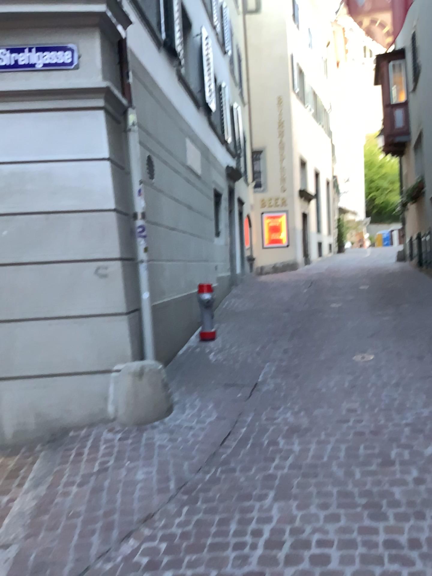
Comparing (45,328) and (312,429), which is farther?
(45,328)

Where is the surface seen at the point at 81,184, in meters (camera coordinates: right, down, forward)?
(-1.10, -0.80, 3.97)

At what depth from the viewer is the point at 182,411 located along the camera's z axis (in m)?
4.10

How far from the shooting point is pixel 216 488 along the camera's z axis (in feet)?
9.33

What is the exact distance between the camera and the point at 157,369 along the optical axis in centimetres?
395

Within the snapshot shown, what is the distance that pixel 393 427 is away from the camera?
333cm

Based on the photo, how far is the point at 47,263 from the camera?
12.9 ft

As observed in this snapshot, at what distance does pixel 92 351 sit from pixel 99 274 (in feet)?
2.08

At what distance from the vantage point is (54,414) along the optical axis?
3953 millimetres

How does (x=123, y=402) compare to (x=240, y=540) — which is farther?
(x=123, y=402)

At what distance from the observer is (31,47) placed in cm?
388

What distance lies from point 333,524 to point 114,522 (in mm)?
1165

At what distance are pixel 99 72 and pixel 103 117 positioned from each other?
0.38 metres

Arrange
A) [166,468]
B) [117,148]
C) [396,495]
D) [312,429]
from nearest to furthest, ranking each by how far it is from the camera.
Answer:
[396,495] < [166,468] < [312,429] < [117,148]

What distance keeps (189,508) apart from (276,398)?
1.75 m

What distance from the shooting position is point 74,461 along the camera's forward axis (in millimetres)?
3393

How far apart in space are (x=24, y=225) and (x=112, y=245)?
72 cm

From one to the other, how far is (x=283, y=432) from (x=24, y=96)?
129 inches

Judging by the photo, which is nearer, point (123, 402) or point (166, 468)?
point (166, 468)

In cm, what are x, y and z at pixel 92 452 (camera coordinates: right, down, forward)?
(-89, 123, 349)

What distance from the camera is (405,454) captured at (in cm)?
292

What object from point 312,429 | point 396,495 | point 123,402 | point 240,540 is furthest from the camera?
point 123,402

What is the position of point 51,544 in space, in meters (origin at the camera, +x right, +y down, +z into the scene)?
(-0.85, 1.37, 2.51)
